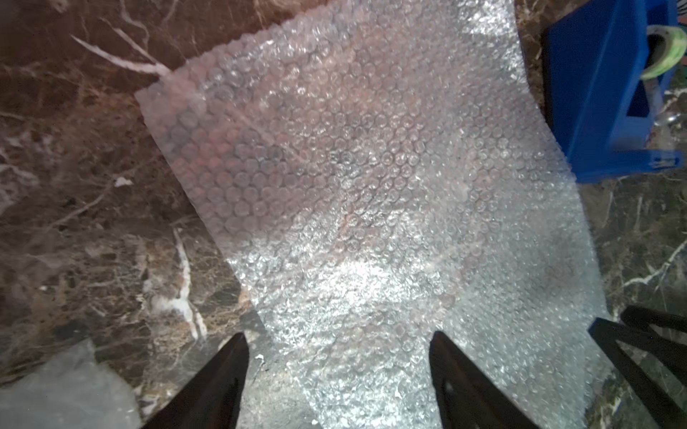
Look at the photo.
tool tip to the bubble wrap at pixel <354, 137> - 13.6 centimeters
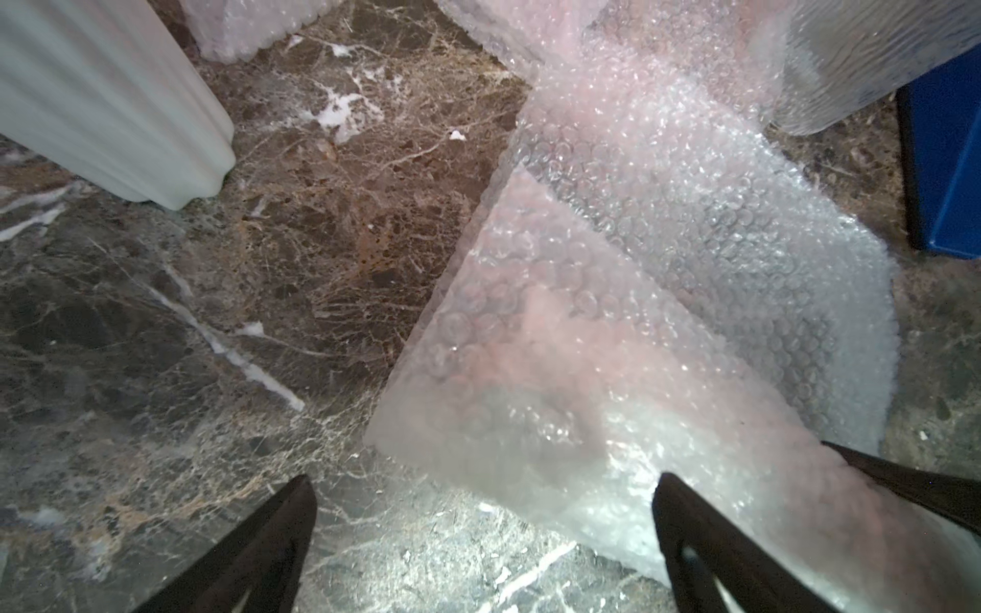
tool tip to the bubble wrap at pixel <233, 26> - 23.1 centimeters
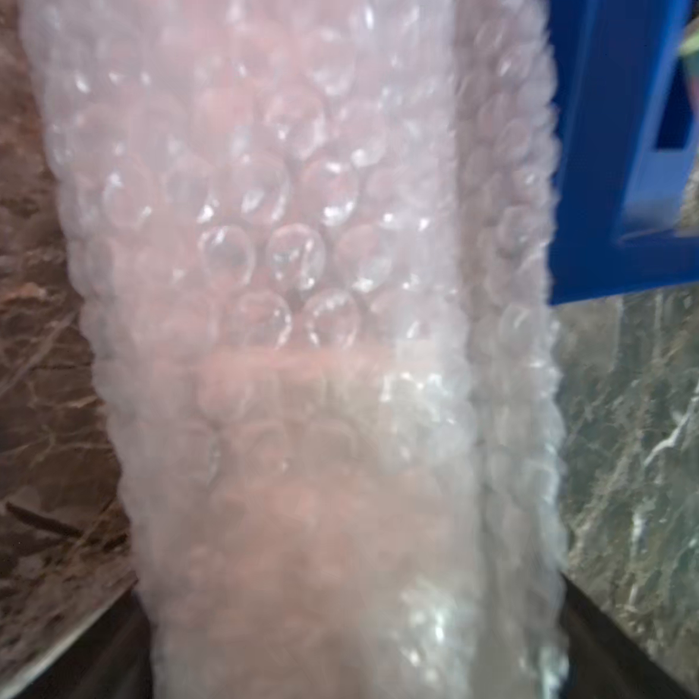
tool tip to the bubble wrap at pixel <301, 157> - 8.5 centimeters
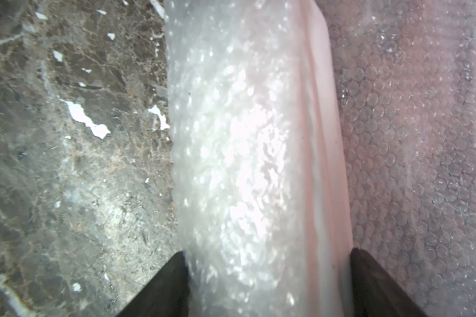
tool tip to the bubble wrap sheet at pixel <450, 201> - 15.6 centimeters
